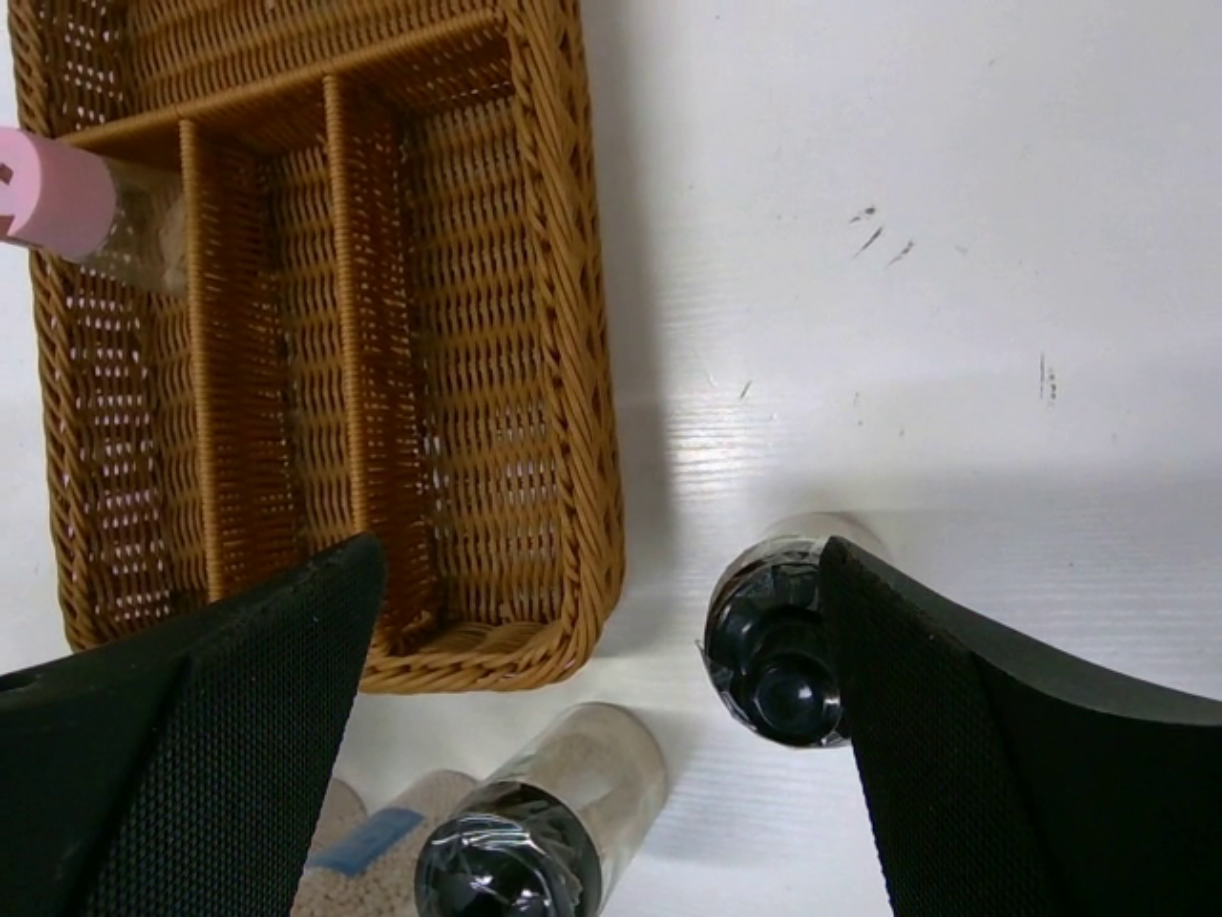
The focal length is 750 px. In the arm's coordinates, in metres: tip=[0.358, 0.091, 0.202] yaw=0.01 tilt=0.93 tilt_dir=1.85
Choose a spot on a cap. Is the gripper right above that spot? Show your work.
Cap: at (58, 190)
Where the gripper would land: (761, 501)
Error right in the image ≈ -0.268 m
Error up in the image ≈ 0.129 m
Image right, in the arm's axes = (cos(yaw), sin(yaw)) = (cos(0.01), sin(0.01)) = (1.000, 0.010)
Image up, in the arm's axes = (-sin(yaw), cos(yaw)) = (-0.010, 1.000)
Move = error right · image right + error up · image up = -0.268 · (1.000, 0.010) + 0.129 · (-0.010, 1.000) = (-0.269, 0.126) m
Goal = tip + move = (0.358, 0.091) + (-0.269, 0.126) = (0.089, 0.217) m
Distance to move = √((-0.269)² + 0.126²) = 0.297 m
Lined up (within 0.02 m)? 0.297 ≥ 0.02, so no
